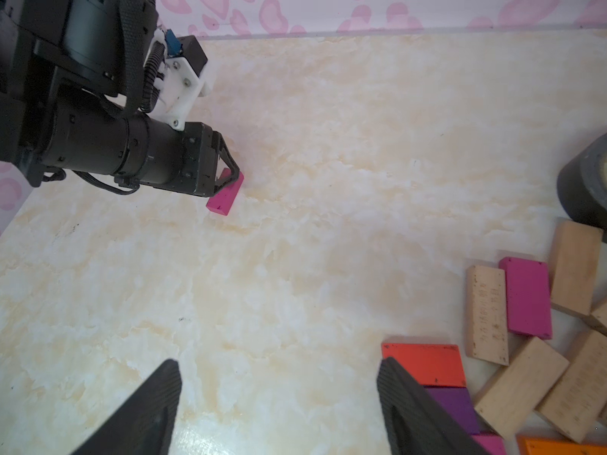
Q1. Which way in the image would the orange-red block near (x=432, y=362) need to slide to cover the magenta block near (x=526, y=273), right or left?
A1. right

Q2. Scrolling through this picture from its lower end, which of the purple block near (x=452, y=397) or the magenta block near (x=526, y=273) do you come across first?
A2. the purple block

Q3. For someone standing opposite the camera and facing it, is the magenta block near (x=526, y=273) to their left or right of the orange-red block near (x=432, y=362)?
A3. left

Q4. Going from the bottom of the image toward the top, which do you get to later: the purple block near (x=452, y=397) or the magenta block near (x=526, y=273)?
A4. the magenta block

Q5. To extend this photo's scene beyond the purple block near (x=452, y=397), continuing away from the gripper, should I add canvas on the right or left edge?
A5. right

